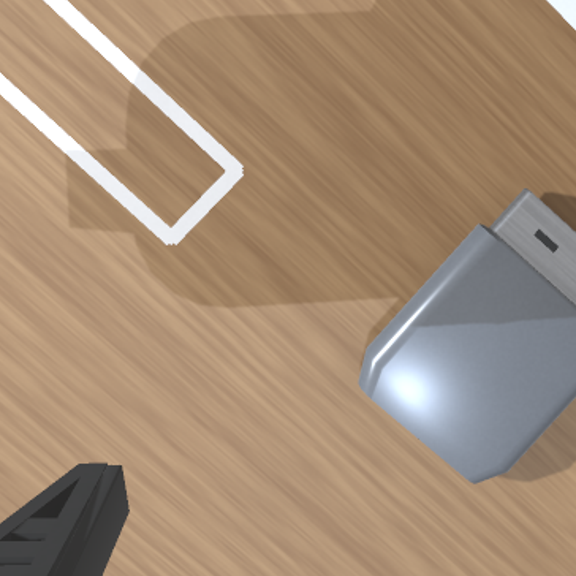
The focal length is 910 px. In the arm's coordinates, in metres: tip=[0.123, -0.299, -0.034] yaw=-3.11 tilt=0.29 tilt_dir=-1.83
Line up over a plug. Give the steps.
Plug: at (500, 339)
Where the gripper would land: (450, 355)
Error right in the picture ≈ 0.009 m
Error up in the picture ≈ 0.003 m
Picture right, in the arm's axes = (cos(yaw), sin(yaw)) = (cos(-3.11), sin(-3.11)) = (-1.000, -0.032)
Picture up, in the arm's axes = (-sin(yaw), cos(yaw)) = (0.032, -1.000)
Move = error right * picture right + error up * picture up = 0.009 * (-1.000, -0.032) + 0.003 * (0.032, -1.000) = (-0.009, -0.003) m
Target = tip + move = (0.123, -0.299) + (-0.009, -0.003) = (0.114, -0.302) m
Length of the move = sqrt((-0.009)^2 + (-0.003)^2) = 0.009 m
Lined up to begin with (within 0.02 m)? 0.009 < 0.02, so yes
